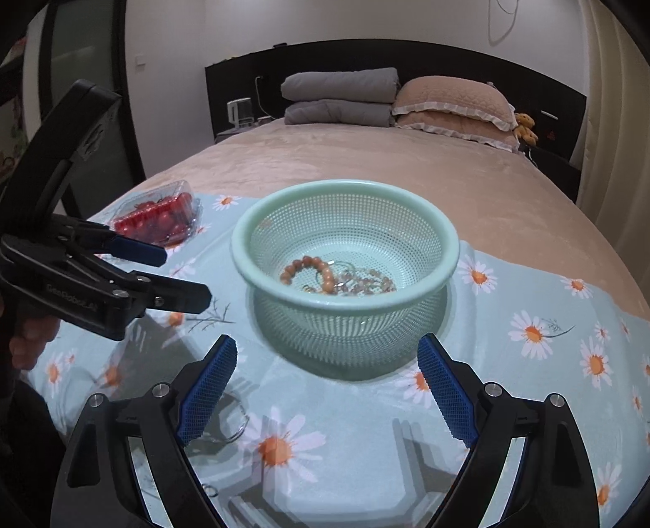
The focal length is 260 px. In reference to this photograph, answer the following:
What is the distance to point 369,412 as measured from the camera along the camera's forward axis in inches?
6.69

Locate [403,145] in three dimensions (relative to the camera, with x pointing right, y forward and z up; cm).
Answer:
(27.2, 79.3, 40.9)

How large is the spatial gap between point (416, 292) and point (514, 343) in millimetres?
145

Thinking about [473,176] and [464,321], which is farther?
[473,176]

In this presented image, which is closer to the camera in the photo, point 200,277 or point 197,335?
point 197,335

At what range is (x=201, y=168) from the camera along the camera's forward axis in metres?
0.693

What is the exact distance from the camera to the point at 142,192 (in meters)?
0.603

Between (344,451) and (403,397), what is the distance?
0.210ft

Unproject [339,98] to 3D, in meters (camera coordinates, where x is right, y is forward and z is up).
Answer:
(0.081, 1.165, 0.884)

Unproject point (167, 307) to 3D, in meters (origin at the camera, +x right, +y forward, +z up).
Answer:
(-0.084, 0.116, -0.022)

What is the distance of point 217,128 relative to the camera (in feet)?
6.470

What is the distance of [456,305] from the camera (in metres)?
0.239

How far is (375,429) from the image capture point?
157mm

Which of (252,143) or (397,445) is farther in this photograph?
(252,143)

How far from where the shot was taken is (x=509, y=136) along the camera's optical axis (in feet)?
3.019

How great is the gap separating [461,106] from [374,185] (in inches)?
44.92

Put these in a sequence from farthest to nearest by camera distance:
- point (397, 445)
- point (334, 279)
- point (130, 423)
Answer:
point (334, 279)
point (397, 445)
point (130, 423)

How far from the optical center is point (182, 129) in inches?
67.13

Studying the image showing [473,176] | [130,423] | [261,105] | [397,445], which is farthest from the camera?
[261,105]

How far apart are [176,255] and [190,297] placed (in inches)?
9.82

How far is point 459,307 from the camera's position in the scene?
235 mm

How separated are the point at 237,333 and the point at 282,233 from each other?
0.426 feet

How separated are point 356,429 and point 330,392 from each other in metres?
0.038
